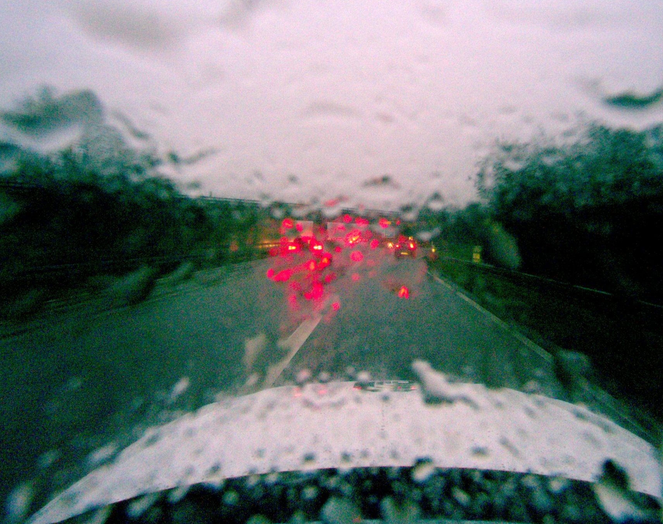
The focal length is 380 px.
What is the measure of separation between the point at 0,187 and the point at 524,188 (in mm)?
56636

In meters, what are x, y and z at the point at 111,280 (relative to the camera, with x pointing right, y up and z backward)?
(-7.59, -0.58, -14.44)

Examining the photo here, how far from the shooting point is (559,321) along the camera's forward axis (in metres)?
6.27

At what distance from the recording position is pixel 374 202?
243 ft

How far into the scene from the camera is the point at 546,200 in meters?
23.8

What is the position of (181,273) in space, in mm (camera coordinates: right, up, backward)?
(-6648, -444, -18179)

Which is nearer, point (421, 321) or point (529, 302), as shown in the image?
point (421, 321)

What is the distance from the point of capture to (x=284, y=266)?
1785 centimetres

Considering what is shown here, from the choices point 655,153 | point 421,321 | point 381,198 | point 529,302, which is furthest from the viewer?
point 381,198

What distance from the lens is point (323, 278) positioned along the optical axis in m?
17.8

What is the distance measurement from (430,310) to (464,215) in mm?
5788

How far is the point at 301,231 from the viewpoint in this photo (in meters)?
17.8

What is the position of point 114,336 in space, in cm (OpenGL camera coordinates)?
(-341, -115, -664)

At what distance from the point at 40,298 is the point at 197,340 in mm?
7489

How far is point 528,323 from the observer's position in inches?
249

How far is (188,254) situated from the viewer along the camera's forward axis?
827 inches

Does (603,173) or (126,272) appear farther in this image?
(603,173)

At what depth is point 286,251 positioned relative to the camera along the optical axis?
17.9m

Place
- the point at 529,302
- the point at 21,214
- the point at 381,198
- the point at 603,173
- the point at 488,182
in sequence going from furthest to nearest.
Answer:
the point at 381,198 → the point at 21,214 → the point at 488,182 → the point at 603,173 → the point at 529,302

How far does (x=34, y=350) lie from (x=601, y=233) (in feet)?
82.6

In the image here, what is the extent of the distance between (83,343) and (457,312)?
631cm

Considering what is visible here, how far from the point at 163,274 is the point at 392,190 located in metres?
61.0

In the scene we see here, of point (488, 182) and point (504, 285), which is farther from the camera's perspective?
point (488, 182)
